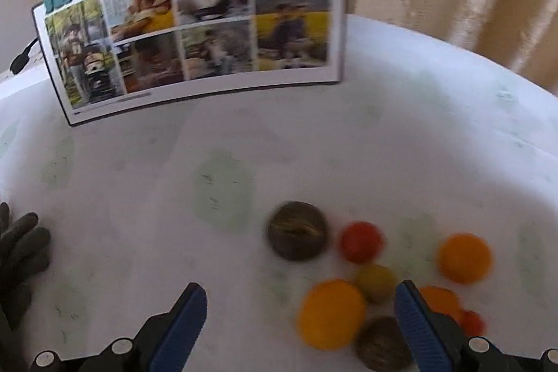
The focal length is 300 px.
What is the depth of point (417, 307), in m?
0.093
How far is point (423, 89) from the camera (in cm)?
28.2
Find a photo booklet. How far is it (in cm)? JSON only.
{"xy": [240, 16], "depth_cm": 21.1}
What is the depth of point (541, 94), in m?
0.298
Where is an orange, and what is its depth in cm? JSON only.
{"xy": [331, 315], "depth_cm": 15.8}
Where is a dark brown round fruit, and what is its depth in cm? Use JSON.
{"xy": [296, 233], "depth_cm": 18.5}
